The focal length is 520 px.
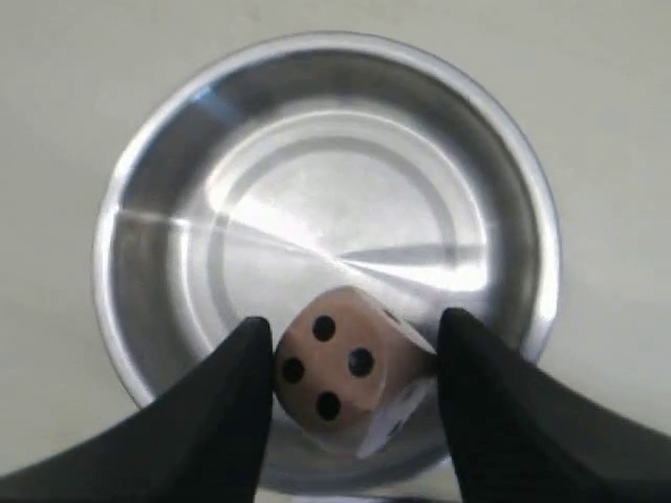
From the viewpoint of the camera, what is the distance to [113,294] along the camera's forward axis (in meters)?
0.227

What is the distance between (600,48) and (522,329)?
132mm

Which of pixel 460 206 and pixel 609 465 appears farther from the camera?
pixel 460 206

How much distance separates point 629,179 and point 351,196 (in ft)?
0.400

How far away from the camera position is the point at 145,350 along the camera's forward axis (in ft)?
0.748

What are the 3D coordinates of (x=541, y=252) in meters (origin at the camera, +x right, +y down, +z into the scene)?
(0.082, 0.008, 0.206)

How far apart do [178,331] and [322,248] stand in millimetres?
77

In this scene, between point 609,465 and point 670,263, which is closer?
point 609,465

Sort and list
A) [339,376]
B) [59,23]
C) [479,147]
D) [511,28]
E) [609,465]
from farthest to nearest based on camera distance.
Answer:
[59,23] > [511,28] > [479,147] > [339,376] > [609,465]

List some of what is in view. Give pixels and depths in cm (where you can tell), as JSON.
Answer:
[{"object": "bowl", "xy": [325, 47], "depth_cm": 20.3}, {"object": "die", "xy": [345, 367]}]

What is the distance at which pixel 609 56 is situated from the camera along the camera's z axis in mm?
232

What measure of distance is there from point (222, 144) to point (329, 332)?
155 mm

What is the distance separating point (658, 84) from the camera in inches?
9.03

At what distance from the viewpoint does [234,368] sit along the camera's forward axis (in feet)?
0.299

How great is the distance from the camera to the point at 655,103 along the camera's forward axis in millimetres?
229

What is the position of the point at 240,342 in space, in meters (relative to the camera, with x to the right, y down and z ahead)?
(-0.019, 0.022, 0.103)

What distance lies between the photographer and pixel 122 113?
0.837 ft

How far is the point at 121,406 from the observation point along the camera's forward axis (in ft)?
0.811
